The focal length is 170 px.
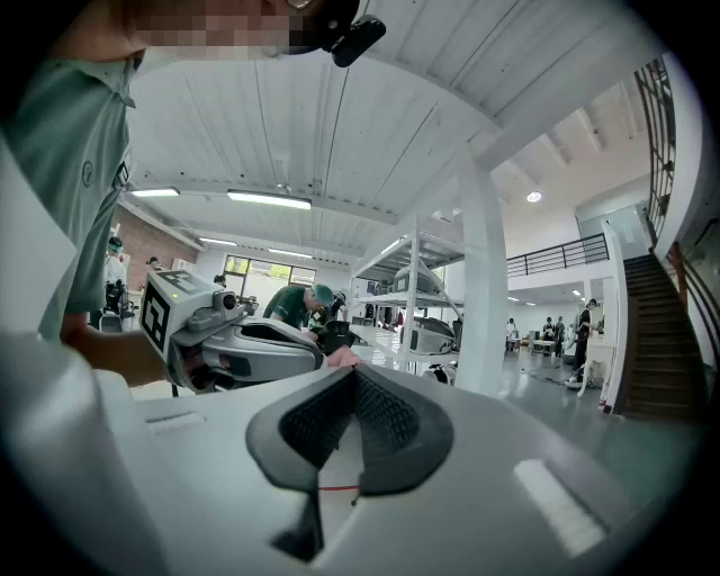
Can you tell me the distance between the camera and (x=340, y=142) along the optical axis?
4.918 feet

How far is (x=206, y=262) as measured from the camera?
4.235 meters

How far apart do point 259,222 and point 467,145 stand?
3965 millimetres

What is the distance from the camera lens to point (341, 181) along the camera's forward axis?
6.997 ft

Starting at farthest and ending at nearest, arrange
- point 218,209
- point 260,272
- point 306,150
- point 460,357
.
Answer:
point 260,272 > point 218,209 > point 306,150 > point 460,357

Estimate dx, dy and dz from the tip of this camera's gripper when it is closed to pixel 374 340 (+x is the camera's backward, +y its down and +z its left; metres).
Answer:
(-1.577, 0.527, -0.175)

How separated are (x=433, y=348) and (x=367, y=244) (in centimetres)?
335.2

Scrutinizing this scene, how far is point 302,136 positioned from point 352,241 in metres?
2.710

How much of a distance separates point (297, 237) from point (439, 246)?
3661mm

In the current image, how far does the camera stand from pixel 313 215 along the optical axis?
3.060m

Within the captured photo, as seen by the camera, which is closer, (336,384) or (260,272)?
(336,384)

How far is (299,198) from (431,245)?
1750 mm

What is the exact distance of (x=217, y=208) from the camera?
282.9 cm

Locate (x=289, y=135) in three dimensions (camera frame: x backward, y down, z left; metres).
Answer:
(-1.408, -1.587, 0.726)

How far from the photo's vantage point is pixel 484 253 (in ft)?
3.418

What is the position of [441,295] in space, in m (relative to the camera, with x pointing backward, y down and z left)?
(-1.341, 0.098, -0.705)

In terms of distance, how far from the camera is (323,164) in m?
1.838

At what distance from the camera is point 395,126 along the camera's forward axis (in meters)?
1.240

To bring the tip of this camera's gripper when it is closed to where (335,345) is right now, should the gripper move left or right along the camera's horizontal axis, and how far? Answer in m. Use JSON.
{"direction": "left", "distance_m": 0.250}

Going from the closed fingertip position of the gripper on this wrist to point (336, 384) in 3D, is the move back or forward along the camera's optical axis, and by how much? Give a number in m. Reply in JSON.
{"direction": "back", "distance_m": 0.028}

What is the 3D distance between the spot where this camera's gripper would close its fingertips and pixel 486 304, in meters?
1.225

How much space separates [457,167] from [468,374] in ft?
6.015

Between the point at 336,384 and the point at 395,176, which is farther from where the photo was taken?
the point at 395,176

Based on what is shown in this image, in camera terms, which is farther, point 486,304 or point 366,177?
point 366,177

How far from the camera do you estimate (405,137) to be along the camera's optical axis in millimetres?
1348

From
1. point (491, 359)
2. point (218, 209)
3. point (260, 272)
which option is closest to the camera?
point (491, 359)

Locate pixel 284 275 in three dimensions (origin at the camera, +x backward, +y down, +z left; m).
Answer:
(-4.712, -0.249, 2.135)
